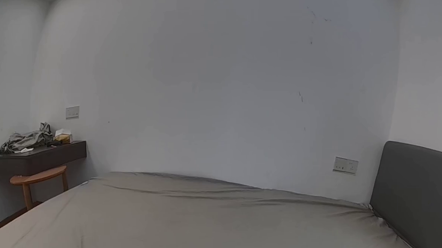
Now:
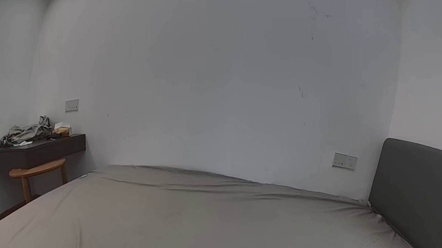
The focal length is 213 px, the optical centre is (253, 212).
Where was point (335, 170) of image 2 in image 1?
[336, 174]
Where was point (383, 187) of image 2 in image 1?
[384, 190]
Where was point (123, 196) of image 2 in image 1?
[124, 203]
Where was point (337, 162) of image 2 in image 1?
[337, 166]
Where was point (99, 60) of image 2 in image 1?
[99, 67]
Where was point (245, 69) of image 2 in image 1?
[245, 75]
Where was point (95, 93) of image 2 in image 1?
[96, 100]
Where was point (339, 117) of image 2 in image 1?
[339, 121]
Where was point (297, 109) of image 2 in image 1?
[297, 114]
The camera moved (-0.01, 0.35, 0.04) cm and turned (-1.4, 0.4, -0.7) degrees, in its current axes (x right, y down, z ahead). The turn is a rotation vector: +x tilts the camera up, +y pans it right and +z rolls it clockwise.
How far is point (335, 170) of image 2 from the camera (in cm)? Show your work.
Match in image 1: (336, 174)
Lens distortion: too large to triangulate
Depth by eye ≈ 139.7 cm
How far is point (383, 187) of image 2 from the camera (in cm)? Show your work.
Match in image 1: (384, 190)
Lens distortion: too large to triangulate
Depth by eye ≈ 123.6 cm
